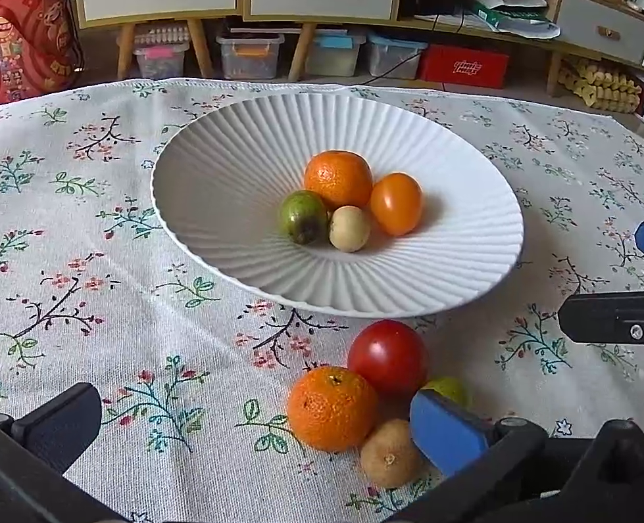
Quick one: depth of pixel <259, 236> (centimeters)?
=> 26.4 centimeters.
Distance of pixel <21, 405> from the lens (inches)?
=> 7.1 inches.
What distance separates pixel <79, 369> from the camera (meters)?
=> 0.197 meters.
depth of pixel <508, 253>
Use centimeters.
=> 24.1 centimeters.
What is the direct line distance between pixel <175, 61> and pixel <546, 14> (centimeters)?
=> 108.0 centimeters.
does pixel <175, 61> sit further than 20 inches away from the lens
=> Yes.
